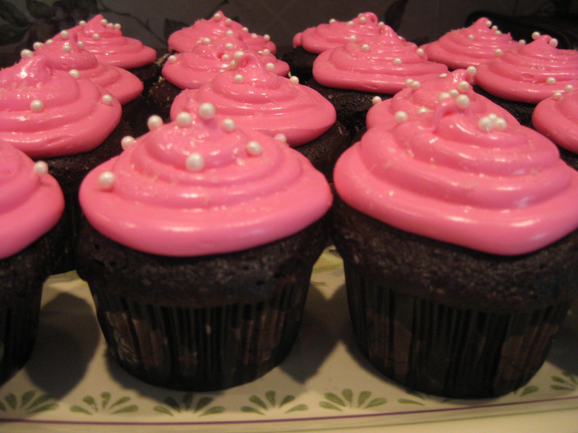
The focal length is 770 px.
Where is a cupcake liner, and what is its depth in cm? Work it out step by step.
Position in the image: (448, 341)
Opposite edges: (351, 320), (544, 360)
Apparent size = √((544 - 351)² + (360 - 320)²) = 197 px
Actual size ≈ 5.7 cm
Distance = focal length · actual size / apparent size = 770 · 5.7 / 197 = 22.3 cm
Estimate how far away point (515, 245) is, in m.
0.195
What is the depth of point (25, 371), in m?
0.229
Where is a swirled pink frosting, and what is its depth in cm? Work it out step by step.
Position in the image: (204, 193)
Opposite edges: (80, 197), (328, 186)
Apparent size = √((328 - 80)² + (197 - 186)²) = 248 px
Actual size ≈ 6.5 cm
Distance = focal length · actual size / apparent size = 770 · 6.5 / 248 = 20.2 cm
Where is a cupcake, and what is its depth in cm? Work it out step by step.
Position in the image: (200, 251)
Opposite edges: (177, 388), (223, 120)
Apparent size = √((223 - 177)² + (388 - 120)²) = 272 px
Actual size ≈ 7.3 cm
Distance = focal length · actual size / apparent size = 770 · 7.3 / 272 = 20.7 cm
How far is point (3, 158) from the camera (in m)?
0.209
